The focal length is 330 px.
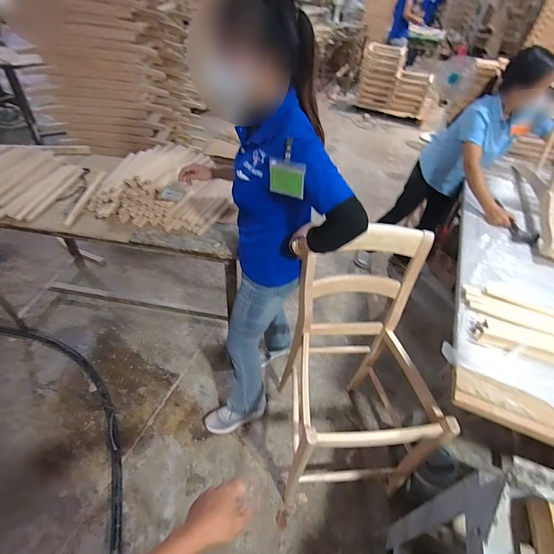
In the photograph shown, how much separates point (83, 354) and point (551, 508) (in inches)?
73.72

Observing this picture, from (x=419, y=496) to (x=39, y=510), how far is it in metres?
1.415

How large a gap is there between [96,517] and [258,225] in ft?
4.098

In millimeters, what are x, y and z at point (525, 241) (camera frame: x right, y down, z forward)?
(1007, -144, 1335)

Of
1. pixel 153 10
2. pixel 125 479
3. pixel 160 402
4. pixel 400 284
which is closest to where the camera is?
pixel 400 284

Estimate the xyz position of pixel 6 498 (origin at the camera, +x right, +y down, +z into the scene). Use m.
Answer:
(-1.035, 0.845, 1.257)

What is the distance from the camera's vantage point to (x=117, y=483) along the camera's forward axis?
1.302 metres

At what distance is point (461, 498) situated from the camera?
0.848 meters

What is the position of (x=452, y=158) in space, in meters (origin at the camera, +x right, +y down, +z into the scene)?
(0.953, -0.643, 1.791)

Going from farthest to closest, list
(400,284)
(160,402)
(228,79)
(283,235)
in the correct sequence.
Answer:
(160,402) → (400,284) → (283,235) → (228,79)

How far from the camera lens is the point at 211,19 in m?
0.640

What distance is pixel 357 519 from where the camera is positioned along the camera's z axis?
1.285 meters

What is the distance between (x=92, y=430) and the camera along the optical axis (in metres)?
1.443

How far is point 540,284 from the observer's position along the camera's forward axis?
47.04 inches

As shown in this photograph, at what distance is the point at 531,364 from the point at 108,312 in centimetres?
193.2

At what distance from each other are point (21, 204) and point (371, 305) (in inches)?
73.04

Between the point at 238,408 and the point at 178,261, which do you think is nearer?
the point at 238,408

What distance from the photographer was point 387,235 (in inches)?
42.48

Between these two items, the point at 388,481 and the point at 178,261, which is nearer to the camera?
the point at 388,481

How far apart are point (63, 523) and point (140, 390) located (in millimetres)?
541

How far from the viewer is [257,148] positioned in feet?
2.699

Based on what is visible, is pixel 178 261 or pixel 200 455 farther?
pixel 178 261

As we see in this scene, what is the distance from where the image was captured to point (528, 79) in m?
1.357
